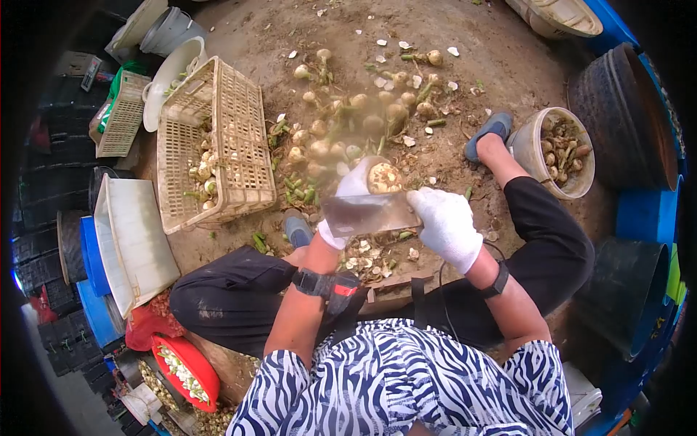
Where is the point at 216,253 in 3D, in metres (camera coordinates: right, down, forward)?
(-0.604, 0.096, 0.843)

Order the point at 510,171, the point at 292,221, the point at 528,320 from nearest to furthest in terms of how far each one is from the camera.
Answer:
the point at 528,320, the point at 510,171, the point at 292,221

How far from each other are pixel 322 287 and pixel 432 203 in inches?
7.89

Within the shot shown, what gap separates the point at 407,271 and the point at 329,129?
51.5cm

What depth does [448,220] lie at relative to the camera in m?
0.274

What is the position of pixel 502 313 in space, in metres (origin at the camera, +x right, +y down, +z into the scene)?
(0.233, 0.130, 0.279)

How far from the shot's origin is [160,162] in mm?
528

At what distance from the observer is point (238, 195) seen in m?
0.546

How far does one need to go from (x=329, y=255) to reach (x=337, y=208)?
0.279 ft

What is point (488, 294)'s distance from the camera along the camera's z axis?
0.293 meters

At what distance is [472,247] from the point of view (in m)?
0.280

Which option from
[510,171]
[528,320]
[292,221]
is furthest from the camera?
[292,221]

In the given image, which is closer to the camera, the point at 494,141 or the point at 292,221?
the point at 494,141

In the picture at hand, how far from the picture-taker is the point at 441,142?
0.624 metres

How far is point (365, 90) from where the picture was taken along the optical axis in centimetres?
62.9

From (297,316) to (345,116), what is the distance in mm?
590

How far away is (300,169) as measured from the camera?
28.19 inches

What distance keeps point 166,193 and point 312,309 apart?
0.674m

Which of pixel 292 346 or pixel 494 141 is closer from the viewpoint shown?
pixel 292 346

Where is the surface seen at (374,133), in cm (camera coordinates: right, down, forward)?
(6.0, -29.7, 63.9)

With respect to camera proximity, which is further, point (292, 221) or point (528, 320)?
point (292, 221)

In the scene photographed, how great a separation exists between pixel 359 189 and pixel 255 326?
311 mm

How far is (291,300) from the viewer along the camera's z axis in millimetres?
321
